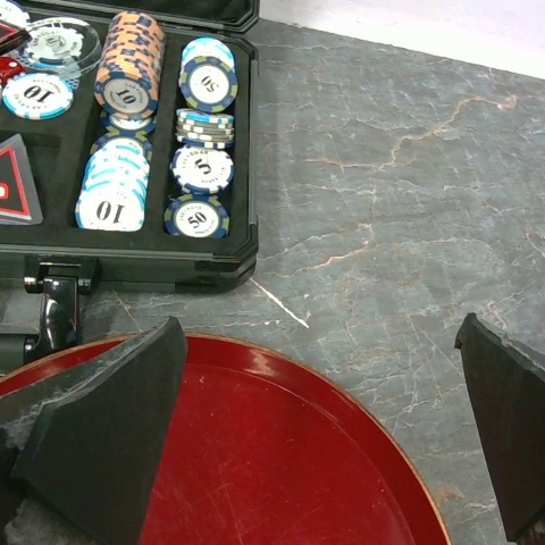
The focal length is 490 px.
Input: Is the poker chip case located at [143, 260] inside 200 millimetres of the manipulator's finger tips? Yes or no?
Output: Yes.
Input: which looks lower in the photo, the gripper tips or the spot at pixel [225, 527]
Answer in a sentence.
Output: In the photo, the spot at pixel [225, 527] appears lower than the gripper tips.
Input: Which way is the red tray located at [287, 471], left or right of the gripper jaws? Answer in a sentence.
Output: In the photo, the red tray located at [287, 471] is found to the left of the gripper.
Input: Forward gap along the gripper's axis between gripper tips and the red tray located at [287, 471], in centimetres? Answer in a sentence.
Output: Moving straight along its axis, the tool tip reaches the level of the red tray located at [287, 471] after 0.7 centimetres.
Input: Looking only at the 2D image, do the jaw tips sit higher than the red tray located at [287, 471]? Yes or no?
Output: Yes.
